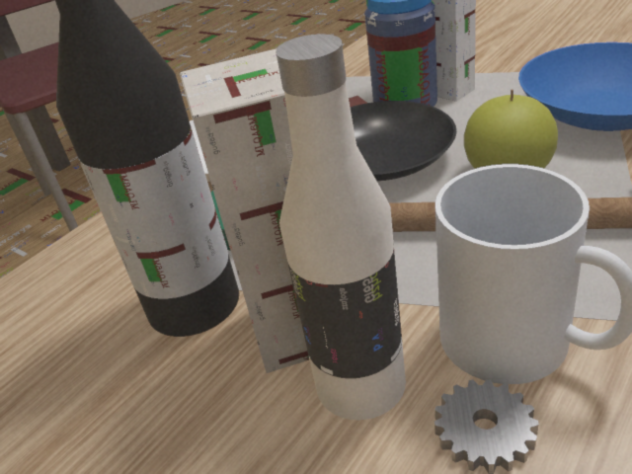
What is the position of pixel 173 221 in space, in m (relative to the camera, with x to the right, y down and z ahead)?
(-0.095, -0.010, 0.415)

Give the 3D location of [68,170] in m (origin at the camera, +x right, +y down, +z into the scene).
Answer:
(-0.900, -0.243, 2.262)

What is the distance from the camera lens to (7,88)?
1.691 metres

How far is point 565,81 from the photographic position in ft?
2.267

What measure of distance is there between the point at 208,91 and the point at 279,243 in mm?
97

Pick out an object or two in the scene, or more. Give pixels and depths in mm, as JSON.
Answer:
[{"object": "gear", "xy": [482, 441], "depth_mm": 357}, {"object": "bowl", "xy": [401, 136], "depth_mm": 662}]

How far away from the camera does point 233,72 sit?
1.162 feet

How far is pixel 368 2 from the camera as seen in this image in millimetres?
645

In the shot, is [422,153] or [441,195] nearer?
[441,195]

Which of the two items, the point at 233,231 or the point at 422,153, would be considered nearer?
the point at 233,231

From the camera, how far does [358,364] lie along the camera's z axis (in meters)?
0.361

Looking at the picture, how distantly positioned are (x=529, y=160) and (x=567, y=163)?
0.253 feet

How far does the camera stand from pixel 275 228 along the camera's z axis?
0.366 metres

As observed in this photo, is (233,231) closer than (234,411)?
Yes

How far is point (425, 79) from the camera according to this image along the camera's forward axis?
2.215 feet

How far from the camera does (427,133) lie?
2.122 feet

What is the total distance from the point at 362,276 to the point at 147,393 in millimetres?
202

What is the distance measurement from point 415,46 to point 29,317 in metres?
0.453
